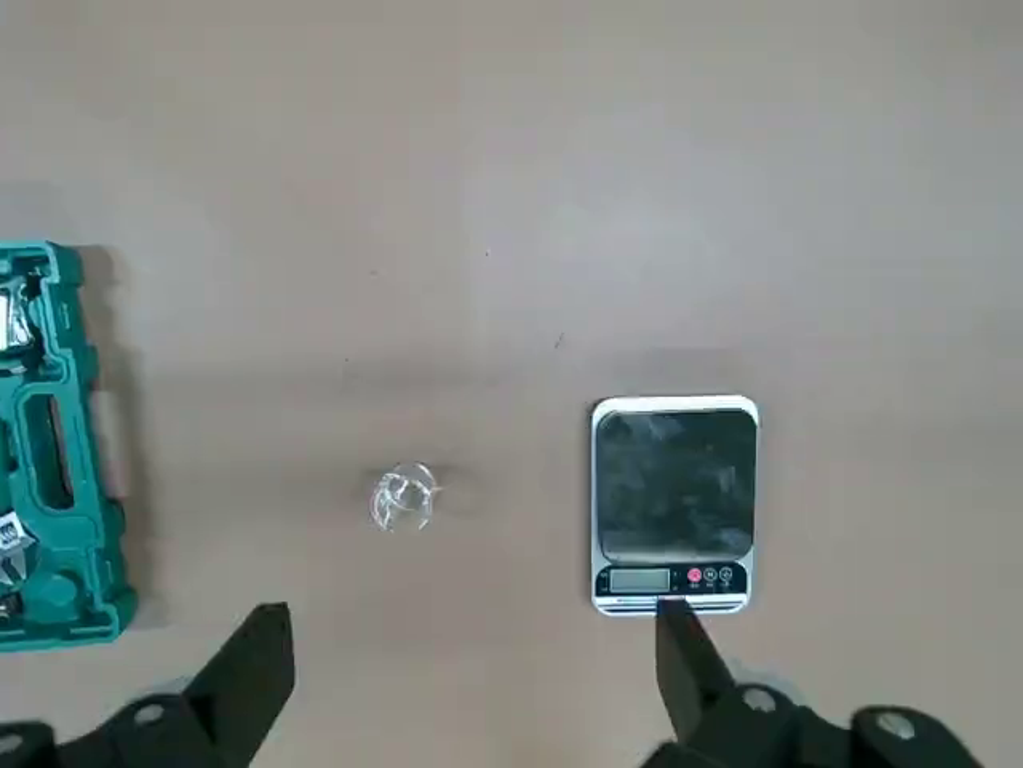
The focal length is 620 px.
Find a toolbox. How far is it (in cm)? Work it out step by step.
Position in the image: (66, 592)
Endpoints: (67, 248), (67, 645)
Size in pixels = 645 - 248 = 397 px
True size ≈ 34.6 cm
Distance from the camera = focal length · true size / size in pixels = 620 · 34.6 / 397 = 54.0 cm
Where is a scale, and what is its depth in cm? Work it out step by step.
Position in the image: (673, 460)
Endpoints: (592, 506), (754, 504)
Size in pixels = √((754 - 592)² + (506 - 504)²) = 162 px
True size ≈ 14.0 cm
Distance from the camera = focal length · true size / size in pixels = 620 · 14.0 / 162 = 53.6 cm
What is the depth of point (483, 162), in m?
0.520
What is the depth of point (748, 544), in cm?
54.3
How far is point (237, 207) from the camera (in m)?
0.524
